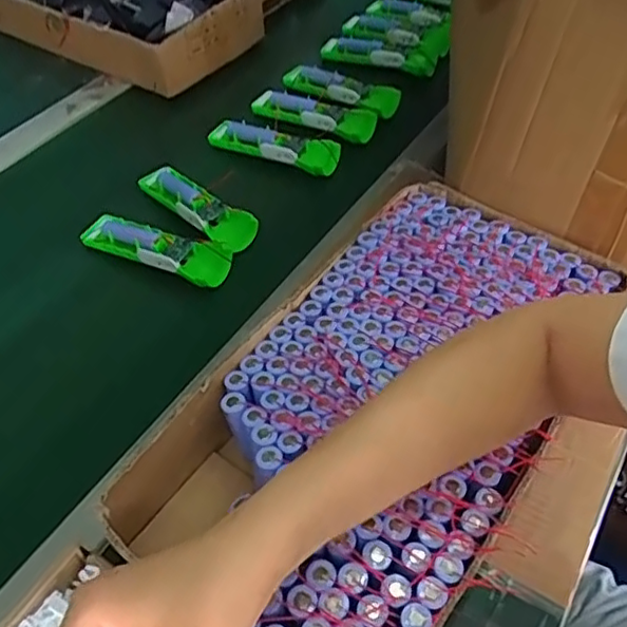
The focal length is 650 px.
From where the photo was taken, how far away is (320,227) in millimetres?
767

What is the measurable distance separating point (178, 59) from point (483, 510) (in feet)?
2.060

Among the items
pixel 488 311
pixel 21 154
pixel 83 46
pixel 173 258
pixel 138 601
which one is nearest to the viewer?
pixel 138 601

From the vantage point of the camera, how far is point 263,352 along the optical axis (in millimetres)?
501

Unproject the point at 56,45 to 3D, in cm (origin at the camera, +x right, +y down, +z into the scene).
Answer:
(-34.0, -35.4, 86.4)

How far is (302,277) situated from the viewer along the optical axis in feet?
2.046

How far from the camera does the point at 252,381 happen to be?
0.485 metres

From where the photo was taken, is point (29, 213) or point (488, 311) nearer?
point (488, 311)

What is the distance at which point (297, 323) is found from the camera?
0.519m

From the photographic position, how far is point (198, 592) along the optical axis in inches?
11.57

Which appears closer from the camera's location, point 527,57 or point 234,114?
point 527,57

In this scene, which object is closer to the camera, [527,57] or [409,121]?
[527,57]

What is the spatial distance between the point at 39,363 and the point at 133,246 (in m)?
0.189

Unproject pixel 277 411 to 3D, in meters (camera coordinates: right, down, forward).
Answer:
(-0.026, 0.070, 0.468)

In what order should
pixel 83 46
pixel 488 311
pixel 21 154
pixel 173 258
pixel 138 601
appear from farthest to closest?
pixel 83 46, pixel 21 154, pixel 173 258, pixel 488 311, pixel 138 601

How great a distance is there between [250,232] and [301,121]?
0.597ft

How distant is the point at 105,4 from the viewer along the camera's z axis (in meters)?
0.824

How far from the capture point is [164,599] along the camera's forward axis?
0.290 meters

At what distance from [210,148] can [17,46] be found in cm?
36.9

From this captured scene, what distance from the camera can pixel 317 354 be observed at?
49.8 centimetres

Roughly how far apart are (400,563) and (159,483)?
0.551 feet

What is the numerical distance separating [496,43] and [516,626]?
42.4 cm

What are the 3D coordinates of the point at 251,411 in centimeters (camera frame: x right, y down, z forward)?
(-4.4, 7.0, 46.7)
